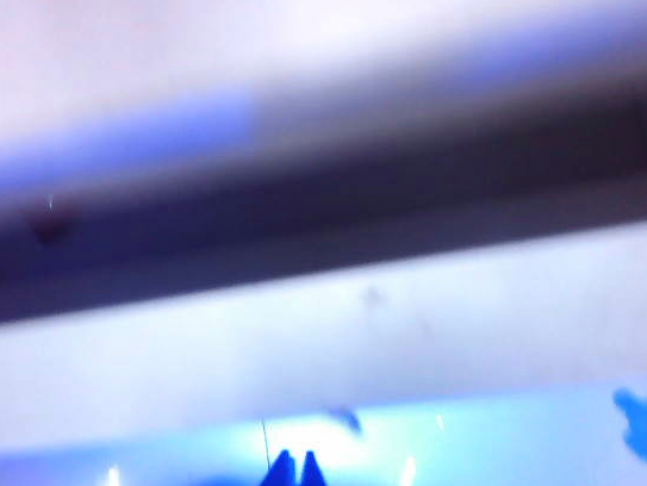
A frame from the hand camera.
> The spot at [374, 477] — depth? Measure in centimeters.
Approx. 21.3 cm.
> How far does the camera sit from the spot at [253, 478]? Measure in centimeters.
Approx. 21.0 cm.
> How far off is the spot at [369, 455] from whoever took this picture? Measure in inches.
Approx. 8.4 in.
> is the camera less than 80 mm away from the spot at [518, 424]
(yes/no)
No.
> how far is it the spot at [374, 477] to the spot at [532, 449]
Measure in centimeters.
Approx. 6.1 cm.
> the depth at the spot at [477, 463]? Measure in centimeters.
Approx. 20.5 cm.
